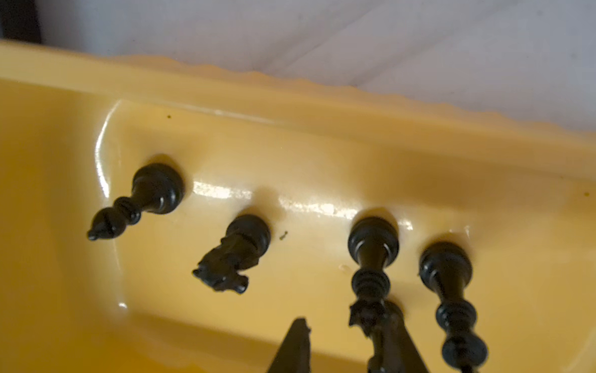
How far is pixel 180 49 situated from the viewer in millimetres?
125

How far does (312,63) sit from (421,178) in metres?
0.055

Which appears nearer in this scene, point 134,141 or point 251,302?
point 134,141

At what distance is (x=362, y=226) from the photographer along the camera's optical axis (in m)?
0.130

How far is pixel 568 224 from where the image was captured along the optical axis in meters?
0.112

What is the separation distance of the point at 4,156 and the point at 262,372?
134mm

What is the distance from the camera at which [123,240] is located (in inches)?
6.53

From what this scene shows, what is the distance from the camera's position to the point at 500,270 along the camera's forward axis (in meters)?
0.127

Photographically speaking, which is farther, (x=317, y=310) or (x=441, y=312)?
(x=317, y=310)

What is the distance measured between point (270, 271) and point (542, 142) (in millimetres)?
125

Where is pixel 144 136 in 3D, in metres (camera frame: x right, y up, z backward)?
(-0.059, 0.019, -0.140)

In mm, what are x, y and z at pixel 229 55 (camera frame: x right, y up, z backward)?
(-24, 44, -121)

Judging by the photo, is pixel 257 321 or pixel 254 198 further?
pixel 257 321

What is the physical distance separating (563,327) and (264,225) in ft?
0.420

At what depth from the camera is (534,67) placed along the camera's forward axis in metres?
0.097

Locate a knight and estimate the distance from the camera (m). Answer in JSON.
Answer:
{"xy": [240, 250], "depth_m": 0.132}

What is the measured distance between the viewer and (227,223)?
0.487 ft

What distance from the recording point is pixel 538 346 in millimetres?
138
